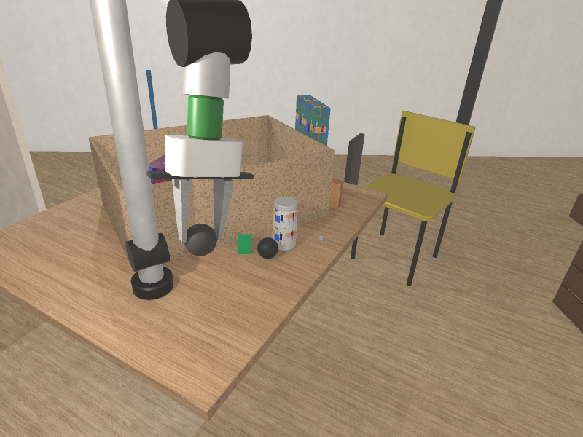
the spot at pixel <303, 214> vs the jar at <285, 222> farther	the spot at pixel <303, 214>
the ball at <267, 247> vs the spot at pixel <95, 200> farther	the spot at pixel <95, 200>
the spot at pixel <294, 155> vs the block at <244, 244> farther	the spot at pixel <294, 155>
